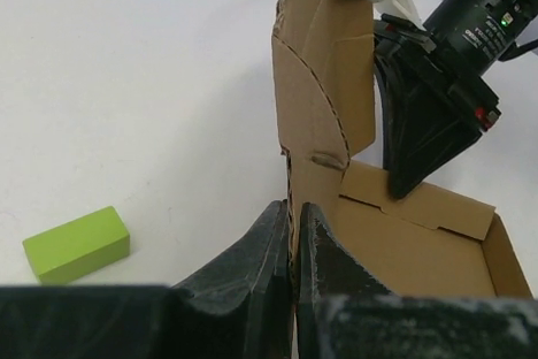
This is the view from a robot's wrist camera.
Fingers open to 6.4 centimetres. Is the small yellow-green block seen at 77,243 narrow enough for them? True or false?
true
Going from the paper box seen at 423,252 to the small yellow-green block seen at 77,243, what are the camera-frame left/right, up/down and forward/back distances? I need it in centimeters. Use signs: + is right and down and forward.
(-21.5, -2.3, -8.7)
